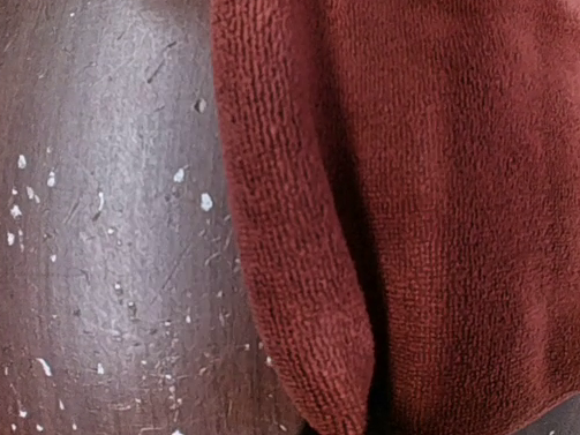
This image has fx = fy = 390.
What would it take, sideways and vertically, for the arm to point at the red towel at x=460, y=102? Slide 1.1 inches right and 2.8 inches up.
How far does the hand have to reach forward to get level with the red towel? Something like 1.2 inches.
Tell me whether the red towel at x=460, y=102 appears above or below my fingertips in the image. In the image, the red towel at x=460, y=102 is above the fingertips.
